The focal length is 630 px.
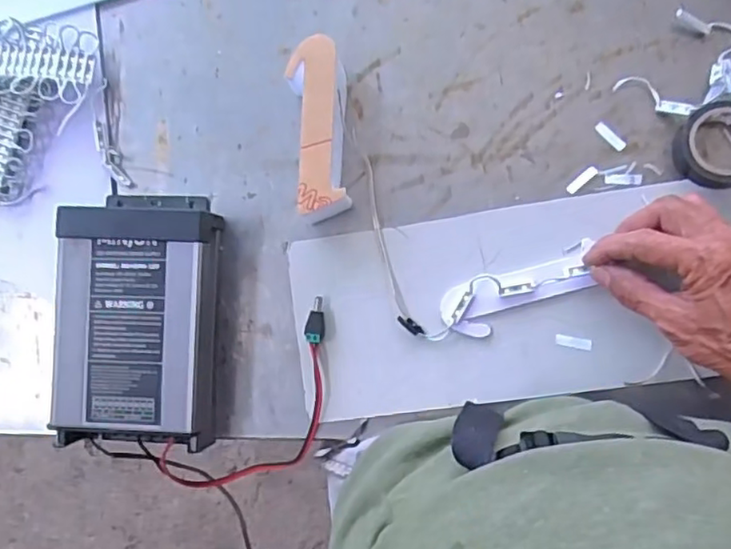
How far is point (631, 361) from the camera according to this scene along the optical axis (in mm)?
443

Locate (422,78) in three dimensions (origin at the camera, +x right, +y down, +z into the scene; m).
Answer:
(0.044, -0.151, 0.483)

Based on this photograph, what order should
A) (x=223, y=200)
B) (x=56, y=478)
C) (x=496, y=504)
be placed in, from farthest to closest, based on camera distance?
(x=56, y=478), (x=223, y=200), (x=496, y=504)

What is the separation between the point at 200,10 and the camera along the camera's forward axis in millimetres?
511

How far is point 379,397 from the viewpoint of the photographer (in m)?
0.471

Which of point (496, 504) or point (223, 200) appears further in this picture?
point (223, 200)

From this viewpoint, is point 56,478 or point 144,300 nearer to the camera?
point 144,300

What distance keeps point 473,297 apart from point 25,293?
36.3cm

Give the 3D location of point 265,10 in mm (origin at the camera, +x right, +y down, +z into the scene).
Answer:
(-79, -210, 500)

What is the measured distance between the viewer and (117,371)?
1.489 ft

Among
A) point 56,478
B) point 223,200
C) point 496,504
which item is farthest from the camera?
point 56,478

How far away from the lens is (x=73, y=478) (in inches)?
51.46

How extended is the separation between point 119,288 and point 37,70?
0.193m

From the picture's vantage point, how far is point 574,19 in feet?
1.533

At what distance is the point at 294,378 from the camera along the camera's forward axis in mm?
483

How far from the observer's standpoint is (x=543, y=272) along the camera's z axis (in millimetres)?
453

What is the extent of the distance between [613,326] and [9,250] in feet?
1.560

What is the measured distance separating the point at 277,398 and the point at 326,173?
176 millimetres

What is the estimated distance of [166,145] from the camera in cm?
50.9

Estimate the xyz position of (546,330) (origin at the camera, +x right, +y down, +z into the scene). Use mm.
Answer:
(131, 41, 454)

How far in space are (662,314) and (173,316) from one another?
329 mm

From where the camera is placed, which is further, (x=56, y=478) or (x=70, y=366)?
(x=56, y=478)

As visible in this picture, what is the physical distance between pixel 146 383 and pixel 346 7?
32.4 centimetres
